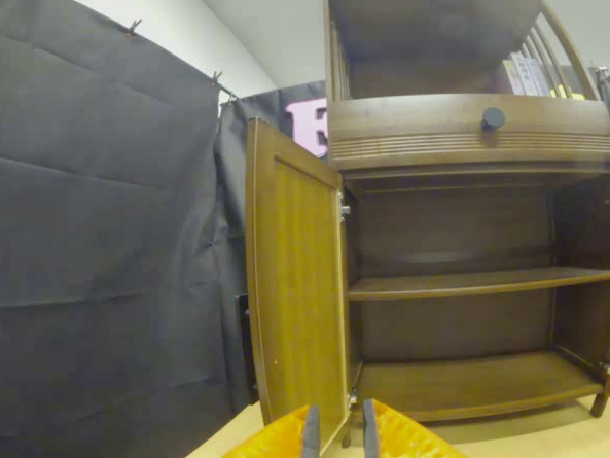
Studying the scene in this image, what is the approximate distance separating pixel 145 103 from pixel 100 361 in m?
0.631

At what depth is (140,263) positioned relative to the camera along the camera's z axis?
63.1 cm

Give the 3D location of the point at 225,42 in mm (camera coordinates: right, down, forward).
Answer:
(-331, -842, 1096)

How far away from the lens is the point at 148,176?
66.9 cm

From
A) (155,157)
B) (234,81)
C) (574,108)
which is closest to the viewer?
(574,108)

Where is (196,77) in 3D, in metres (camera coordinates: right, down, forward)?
(-0.320, -0.495, 0.827)

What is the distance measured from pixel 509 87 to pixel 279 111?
65.2cm

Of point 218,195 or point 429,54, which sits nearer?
point 429,54

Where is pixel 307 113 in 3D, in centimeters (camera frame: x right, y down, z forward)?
(0.2, -38.9, 92.6)

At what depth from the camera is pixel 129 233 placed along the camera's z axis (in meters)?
0.610

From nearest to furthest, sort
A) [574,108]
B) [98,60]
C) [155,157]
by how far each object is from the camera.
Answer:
[574,108] → [98,60] → [155,157]

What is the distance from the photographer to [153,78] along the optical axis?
0.670 m

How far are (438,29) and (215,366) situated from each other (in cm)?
103.2

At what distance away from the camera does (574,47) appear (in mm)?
321

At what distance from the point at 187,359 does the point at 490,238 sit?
735mm

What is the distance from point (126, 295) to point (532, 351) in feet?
2.738

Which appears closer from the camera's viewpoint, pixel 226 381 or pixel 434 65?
pixel 434 65

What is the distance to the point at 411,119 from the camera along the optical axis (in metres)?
0.365

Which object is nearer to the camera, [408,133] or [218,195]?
[408,133]

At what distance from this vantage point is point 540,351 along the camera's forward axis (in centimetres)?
49.9

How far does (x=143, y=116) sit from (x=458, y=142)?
653 millimetres

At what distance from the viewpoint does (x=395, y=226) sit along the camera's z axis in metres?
0.593

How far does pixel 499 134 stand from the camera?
1.101 feet
